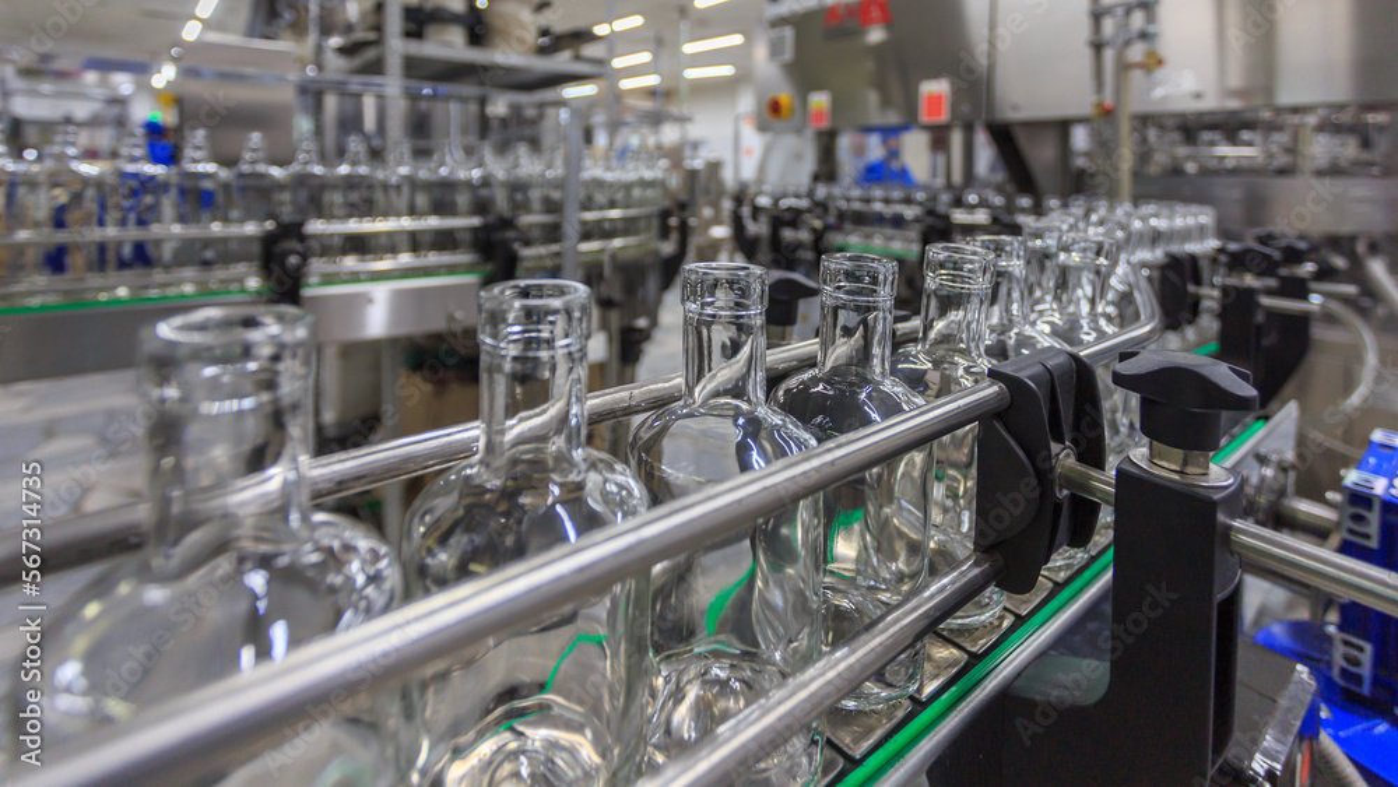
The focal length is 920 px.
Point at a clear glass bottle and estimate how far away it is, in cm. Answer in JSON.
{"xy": [885, 489], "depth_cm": 39.4}
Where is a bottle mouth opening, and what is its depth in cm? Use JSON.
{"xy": [234, 327], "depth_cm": 21.7}
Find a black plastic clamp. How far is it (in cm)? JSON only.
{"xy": [1035, 459], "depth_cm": 37.0}
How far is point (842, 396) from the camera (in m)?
0.375
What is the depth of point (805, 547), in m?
0.332
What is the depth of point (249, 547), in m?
0.230
